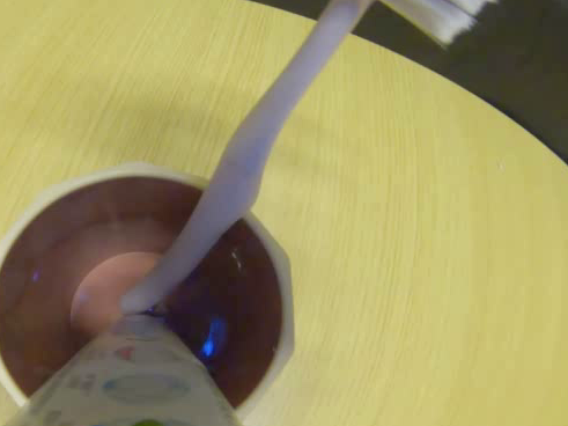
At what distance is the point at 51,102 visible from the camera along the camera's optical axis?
0.182 meters

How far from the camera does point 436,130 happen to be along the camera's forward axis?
285 mm

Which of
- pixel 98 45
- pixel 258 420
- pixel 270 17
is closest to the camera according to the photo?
pixel 258 420

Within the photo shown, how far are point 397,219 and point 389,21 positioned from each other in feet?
0.623

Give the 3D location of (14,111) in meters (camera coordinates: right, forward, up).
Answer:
(-0.153, 0.171, 0.075)

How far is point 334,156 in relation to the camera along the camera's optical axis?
0.769 feet

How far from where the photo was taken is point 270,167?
215 millimetres

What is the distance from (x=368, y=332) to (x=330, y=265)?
1.96 inches

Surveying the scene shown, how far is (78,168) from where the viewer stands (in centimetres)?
17.4

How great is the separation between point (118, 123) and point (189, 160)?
0.159 ft

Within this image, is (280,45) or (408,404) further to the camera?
(280,45)

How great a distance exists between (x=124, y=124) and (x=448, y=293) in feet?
0.786

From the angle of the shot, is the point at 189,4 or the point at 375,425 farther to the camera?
the point at 189,4

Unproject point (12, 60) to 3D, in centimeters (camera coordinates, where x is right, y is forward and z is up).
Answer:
(-16.9, 18.2, 12.6)

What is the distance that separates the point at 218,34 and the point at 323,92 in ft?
0.290

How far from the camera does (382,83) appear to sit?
281 millimetres

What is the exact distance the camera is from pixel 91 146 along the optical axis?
181mm

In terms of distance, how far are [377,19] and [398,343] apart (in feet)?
0.900

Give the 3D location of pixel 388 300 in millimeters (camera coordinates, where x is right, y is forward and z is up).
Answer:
(66, 215, -56)

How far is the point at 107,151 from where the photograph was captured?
0.602ft

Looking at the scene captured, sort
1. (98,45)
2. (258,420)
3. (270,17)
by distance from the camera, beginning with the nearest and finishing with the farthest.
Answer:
(258,420) → (98,45) → (270,17)

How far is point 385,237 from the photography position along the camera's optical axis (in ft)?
0.747
